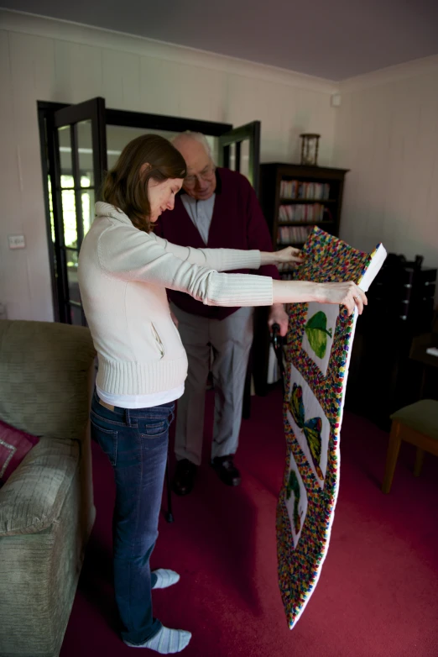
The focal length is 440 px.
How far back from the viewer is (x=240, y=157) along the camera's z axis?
3.12m

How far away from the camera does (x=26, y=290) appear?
2867 mm

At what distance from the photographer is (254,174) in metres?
2.83

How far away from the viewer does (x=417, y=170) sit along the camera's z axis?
3.32 meters

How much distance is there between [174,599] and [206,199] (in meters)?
1.66

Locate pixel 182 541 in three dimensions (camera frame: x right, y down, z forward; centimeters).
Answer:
(-16, 93, 194)

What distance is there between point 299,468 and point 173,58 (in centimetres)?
278

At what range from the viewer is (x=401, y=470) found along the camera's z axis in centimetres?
250

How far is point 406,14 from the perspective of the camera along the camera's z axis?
235cm

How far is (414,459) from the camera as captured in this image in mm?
2625

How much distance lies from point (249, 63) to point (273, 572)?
3268 mm

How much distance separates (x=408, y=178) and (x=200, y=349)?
232cm

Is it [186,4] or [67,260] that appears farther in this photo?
[67,260]

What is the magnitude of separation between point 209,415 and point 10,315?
1.48 meters

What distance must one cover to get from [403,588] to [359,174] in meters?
3.12

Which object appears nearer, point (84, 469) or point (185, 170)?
point (185, 170)

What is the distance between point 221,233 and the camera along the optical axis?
2.06 metres

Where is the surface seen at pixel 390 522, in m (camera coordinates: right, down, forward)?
(0.80, 0.91, 2.08)

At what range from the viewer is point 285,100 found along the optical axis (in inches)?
142

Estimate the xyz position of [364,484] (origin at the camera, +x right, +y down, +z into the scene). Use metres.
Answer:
(0.77, 0.83, 2.36)

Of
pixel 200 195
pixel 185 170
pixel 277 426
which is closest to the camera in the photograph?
pixel 185 170

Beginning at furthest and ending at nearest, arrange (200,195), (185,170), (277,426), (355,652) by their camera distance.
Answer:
(277,426)
(200,195)
(355,652)
(185,170)
